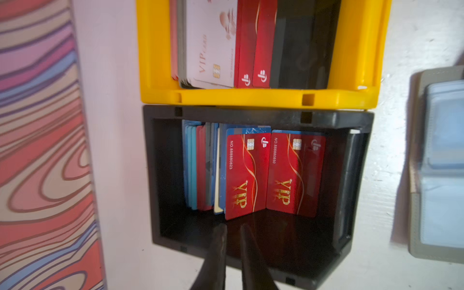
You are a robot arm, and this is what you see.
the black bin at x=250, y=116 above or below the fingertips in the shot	Above
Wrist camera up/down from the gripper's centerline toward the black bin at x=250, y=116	Up
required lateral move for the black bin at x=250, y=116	Right
